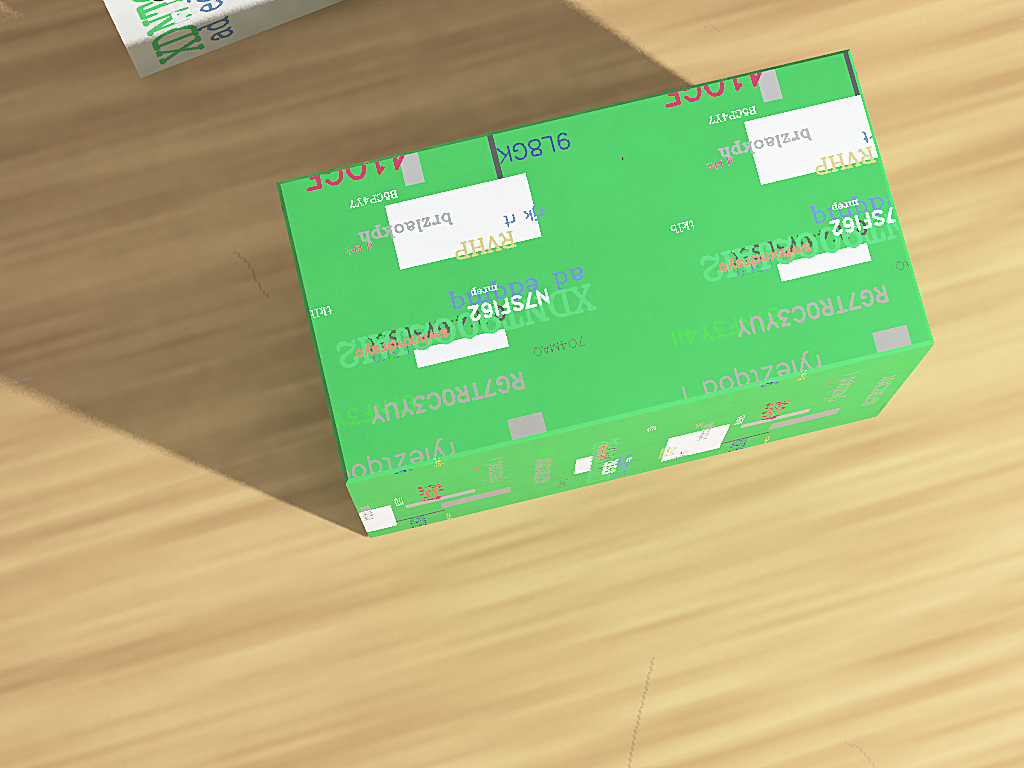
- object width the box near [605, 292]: 119 mm.
